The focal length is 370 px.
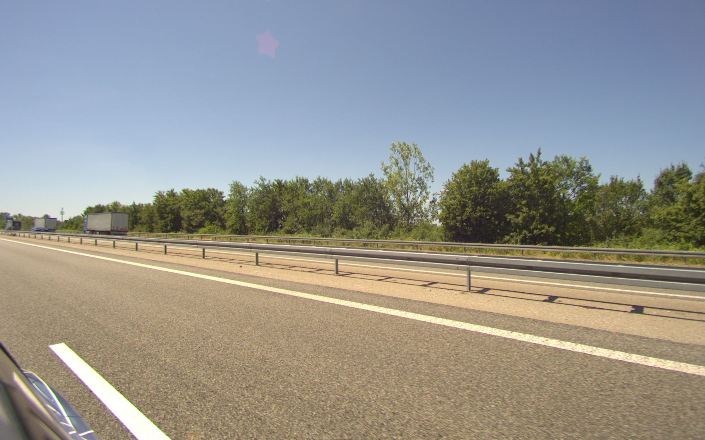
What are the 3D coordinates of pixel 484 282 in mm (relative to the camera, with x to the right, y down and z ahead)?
(3576, 1596, 9498)

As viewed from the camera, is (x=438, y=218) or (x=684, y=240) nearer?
(x=684, y=240)

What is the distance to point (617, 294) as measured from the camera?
7604 millimetres

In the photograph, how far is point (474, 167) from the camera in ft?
98.1

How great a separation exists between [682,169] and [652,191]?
9.15ft

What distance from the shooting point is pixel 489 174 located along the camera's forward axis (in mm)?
29224

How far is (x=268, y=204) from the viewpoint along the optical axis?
50.5m

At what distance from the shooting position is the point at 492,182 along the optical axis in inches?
1149

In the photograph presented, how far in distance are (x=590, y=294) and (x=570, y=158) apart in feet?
80.2

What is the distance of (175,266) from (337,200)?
104ft

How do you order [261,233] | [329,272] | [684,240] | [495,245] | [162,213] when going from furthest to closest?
1. [162,213]
2. [261,233]
3. [495,245]
4. [684,240]
5. [329,272]

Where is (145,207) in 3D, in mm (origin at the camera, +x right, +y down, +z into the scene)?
(-42147, -2332, 76449)

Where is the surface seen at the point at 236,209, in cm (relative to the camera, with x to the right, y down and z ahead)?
(-1666, -135, 5510)

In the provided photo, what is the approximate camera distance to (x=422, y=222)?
33.8 m

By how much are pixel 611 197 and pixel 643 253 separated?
6.79 metres

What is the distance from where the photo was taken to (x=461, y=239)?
31.2 meters

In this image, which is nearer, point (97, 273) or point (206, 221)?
point (97, 273)

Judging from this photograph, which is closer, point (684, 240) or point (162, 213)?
point (684, 240)

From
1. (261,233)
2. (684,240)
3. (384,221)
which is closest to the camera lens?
(684,240)

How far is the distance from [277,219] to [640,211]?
3968cm

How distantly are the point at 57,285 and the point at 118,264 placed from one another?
16.6 feet

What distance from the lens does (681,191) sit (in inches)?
867

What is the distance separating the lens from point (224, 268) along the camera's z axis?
41.2ft
